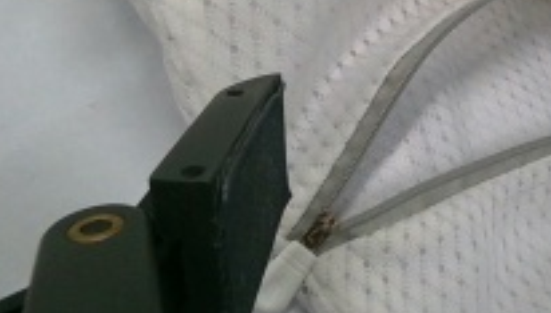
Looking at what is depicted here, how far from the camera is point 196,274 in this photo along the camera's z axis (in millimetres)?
80

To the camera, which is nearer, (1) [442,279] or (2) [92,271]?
(2) [92,271]

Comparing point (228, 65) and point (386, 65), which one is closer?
point (228, 65)

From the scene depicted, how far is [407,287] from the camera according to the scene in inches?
6.38

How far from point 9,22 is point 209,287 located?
0.13 meters

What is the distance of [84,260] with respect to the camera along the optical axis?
7.0 centimetres

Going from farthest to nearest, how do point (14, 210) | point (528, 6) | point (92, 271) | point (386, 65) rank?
point (528, 6) > point (386, 65) > point (14, 210) > point (92, 271)

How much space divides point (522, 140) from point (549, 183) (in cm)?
1.7

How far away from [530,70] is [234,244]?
160 millimetres

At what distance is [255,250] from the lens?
90 millimetres

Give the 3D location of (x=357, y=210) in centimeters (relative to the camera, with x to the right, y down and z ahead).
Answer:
(2.4, 1.6, 17.0)

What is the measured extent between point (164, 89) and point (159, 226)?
102 millimetres

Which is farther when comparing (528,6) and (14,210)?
(528,6)

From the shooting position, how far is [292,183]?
0.550 feet

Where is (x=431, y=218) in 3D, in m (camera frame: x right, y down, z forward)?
(0.047, 0.019, 0.172)

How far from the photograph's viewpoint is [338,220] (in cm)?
16.6

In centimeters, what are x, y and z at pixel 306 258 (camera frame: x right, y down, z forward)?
(0.9, 2.6, 15.6)

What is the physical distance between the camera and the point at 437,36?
0.18 metres

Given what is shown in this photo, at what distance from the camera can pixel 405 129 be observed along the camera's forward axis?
181 mm

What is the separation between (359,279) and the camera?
0.16m

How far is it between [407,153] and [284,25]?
55mm

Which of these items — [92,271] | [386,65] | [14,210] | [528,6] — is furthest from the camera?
[528,6]
